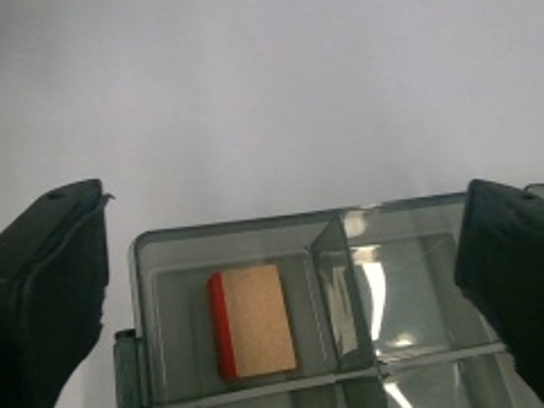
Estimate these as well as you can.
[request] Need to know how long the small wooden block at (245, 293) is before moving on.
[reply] 3.5 cm or so.
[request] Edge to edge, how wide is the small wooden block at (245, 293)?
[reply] About 2.4 cm.
